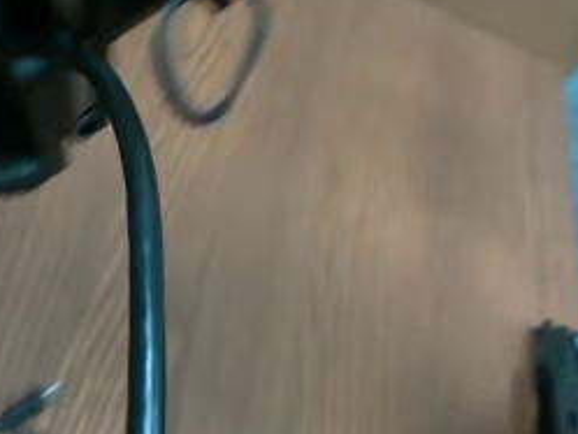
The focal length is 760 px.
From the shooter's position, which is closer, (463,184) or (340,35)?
(463,184)

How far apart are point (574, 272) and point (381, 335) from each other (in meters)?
0.25

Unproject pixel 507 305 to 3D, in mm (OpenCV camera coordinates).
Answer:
(185, 79, 696)

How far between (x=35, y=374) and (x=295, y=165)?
30.9 cm

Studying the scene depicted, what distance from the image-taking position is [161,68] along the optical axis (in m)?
0.67

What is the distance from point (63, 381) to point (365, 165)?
1.186 feet

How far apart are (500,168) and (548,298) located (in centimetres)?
14.7

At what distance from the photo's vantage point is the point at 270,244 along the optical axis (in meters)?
0.61

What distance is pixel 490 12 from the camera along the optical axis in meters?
0.93

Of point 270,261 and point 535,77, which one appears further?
point 535,77

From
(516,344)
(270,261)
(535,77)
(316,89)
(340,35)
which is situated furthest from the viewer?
(535,77)

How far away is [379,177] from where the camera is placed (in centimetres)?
71.9

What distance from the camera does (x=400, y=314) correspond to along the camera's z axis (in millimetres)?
634

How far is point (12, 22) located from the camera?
0.574ft

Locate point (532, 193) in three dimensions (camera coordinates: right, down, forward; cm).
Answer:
(23.5, -2.0, 80.6)

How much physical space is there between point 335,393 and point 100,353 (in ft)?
0.58

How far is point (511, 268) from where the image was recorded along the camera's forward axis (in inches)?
28.62

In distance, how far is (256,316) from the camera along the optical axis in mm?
568

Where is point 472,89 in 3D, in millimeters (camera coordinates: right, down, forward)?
(189, -134, 867)

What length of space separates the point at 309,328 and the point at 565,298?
0.909ft

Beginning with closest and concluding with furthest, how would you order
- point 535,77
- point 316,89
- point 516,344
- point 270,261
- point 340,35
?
point 270,261 < point 516,344 < point 316,89 < point 340,35 < point 535,77

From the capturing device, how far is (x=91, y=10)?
0.567 feet
